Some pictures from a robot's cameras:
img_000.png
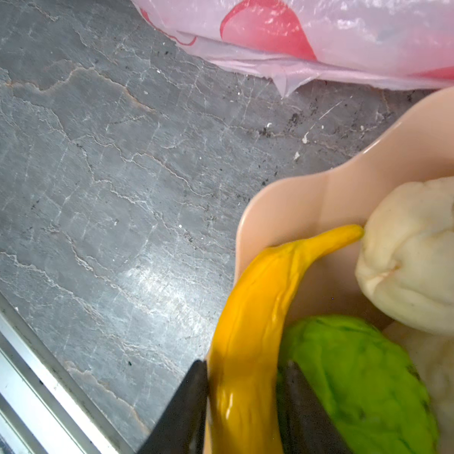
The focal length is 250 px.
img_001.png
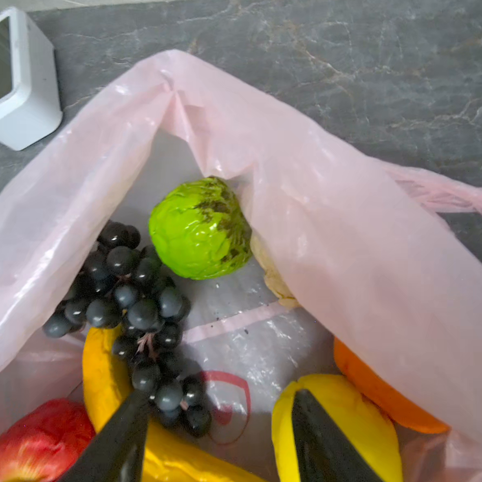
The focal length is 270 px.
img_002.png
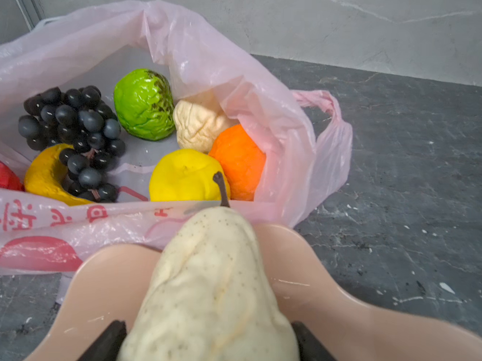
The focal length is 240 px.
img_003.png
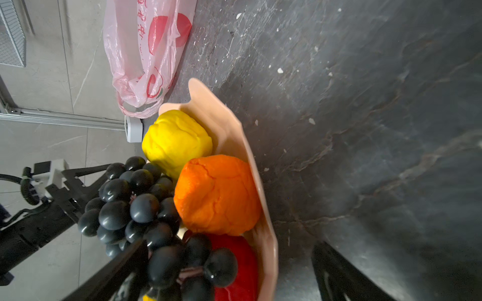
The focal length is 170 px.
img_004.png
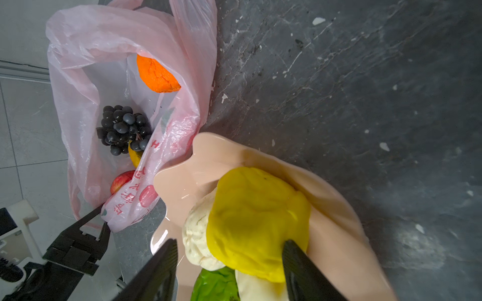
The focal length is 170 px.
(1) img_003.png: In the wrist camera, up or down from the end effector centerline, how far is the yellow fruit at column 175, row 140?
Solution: 2.2 cm up
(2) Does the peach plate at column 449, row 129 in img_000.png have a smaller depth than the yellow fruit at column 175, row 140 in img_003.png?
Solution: yes
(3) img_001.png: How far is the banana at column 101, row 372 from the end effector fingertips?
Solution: 13.8 cm
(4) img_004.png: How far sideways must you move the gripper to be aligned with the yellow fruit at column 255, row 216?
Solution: 1.7 cm to the right
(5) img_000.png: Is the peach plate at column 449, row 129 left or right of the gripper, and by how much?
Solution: 9.6 cm to the right
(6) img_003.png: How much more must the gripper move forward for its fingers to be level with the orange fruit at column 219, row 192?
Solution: 2.2 cm
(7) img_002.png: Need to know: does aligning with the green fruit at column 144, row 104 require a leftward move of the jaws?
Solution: yes
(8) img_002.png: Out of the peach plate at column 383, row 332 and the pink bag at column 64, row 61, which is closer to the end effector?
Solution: the peach plate
